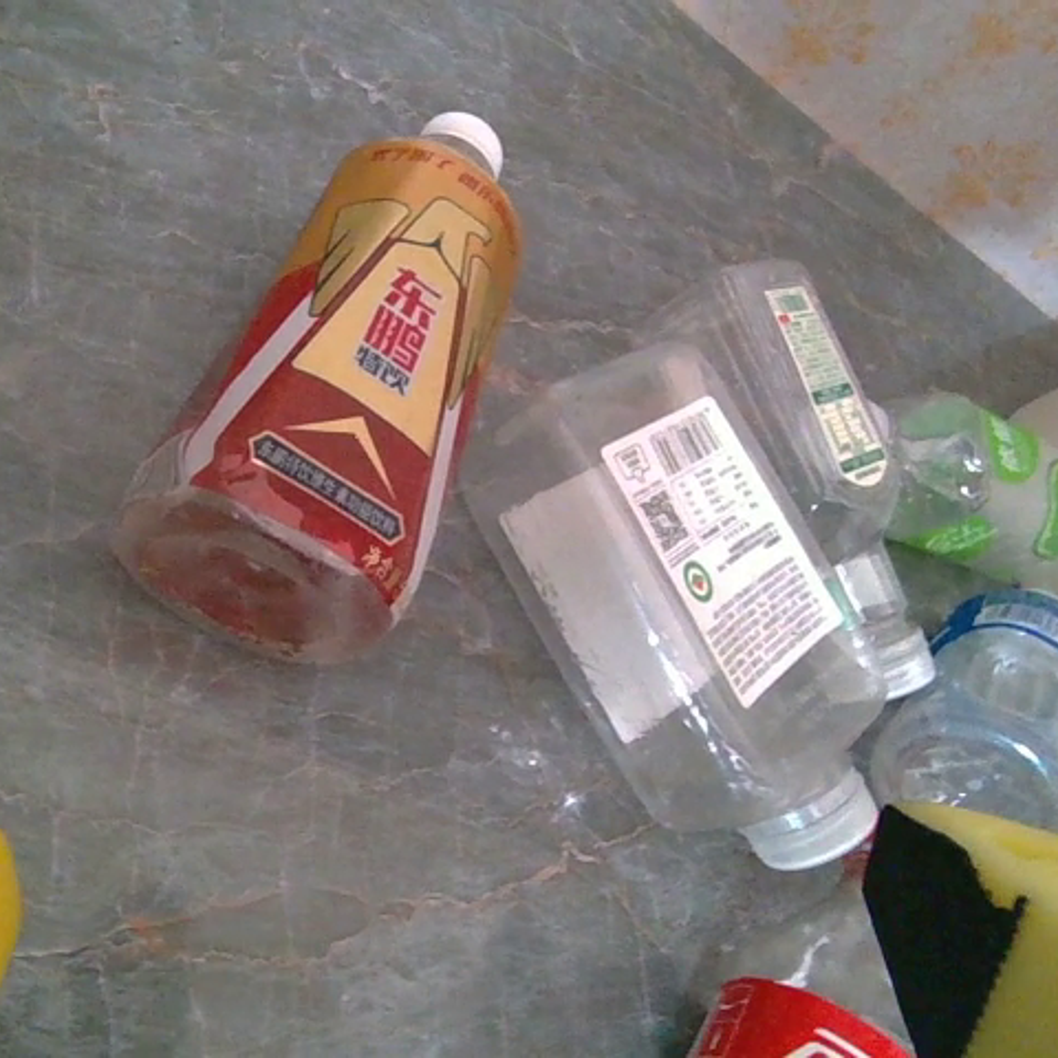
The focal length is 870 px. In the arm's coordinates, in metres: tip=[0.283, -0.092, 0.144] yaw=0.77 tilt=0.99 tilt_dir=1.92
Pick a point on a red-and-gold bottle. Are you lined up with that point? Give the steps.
Red-and-gold bottle: pixel (351, 417)
Going straight down, the gripper lands at: (144, 886)
Gap right in the image ≈ 0.018 m
Gap up in the image ≈ 0.095 m
Image right, in the arm's axes = (cos(yaw), sin(yaw)) = (cos(0.77), sin(0.77)) = (0.718, 0.696)
Image up, in the arm's axes = (-sin(yaw), cos(yaw)) = (-0.696, 0.718)
Move = gap right × image right + gap up × image up = 0.018 × (0.718, 0.696) + 0.095 × (-0.696, 0.718) = (-0.053, 0.081) m
Goal = tip + move = (0.283, -0.092) + (-0.053, 0.081) = (0.230, -0.011) m
Length of the move = √((-0.053)² + 0.081²) = 0.097 m
Lined up (within 0.02 m)? 0.097 ≥ 0.02, so no
